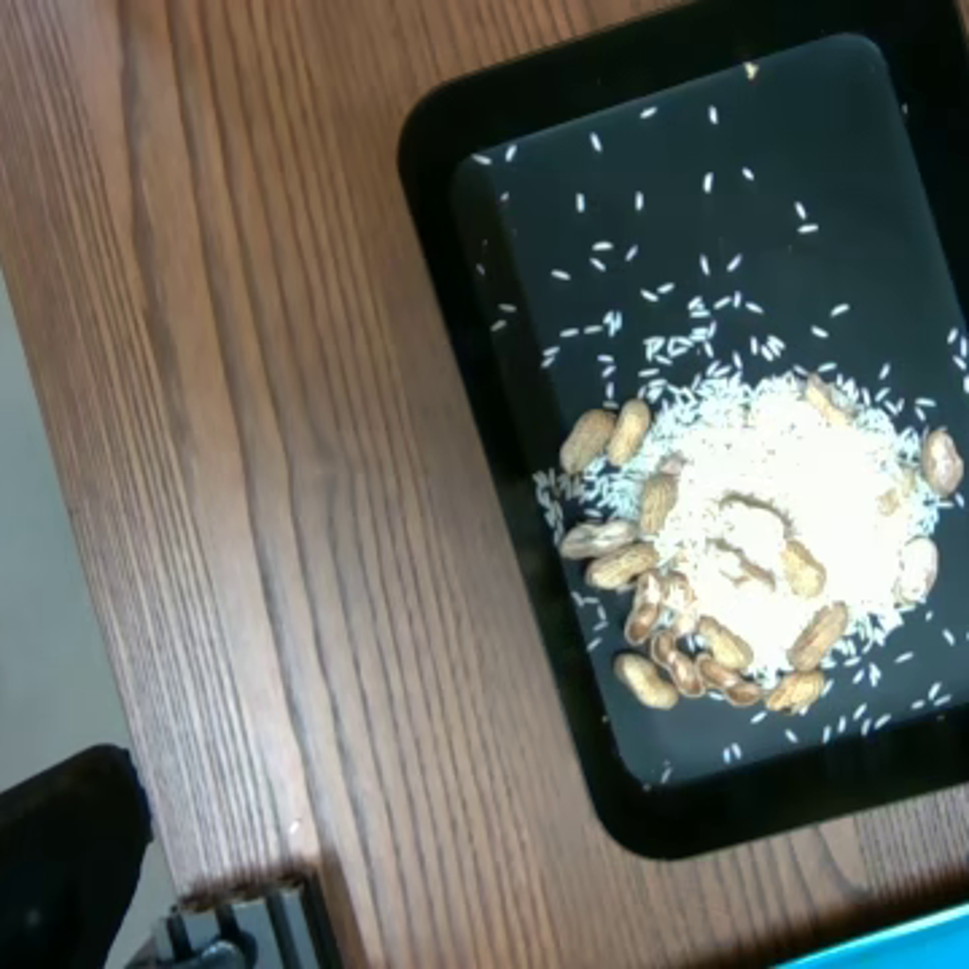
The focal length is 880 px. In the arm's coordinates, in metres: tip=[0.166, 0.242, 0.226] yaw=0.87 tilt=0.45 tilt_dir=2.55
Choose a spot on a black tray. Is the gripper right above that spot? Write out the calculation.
Black tray: pixel (857, 125)
Spot straight below the gripper: (590, 571)
Gap right in the image ~ 0.095 m
Gap up in the image ~ 0.164 m
Image right, in the arm's axes = (cos(yaw), sin(yaw)) = (cos(0.87), sin(0.87)) = (0.645, 0.764)
Image up, in the arm's axes = (-sin(yaw), cos(yaw)) = (-0.764, 0.645)
Move = gap right * image right + gap up * image up = 0.095 * (0.645, 0.764) + 0.164 * (-0.764, 0.645) = (-0.064, 0.178) m
Goal = tip + move = (0.166, 0.242) + (-0.064, 0.178) = (0.102, 0.420) m
Length of the move = sqrt((-0.064)**2 + 0.178**2) = 0.189 m
Lined up (within 0.02 m)? 0.189 >= 0.02, so no
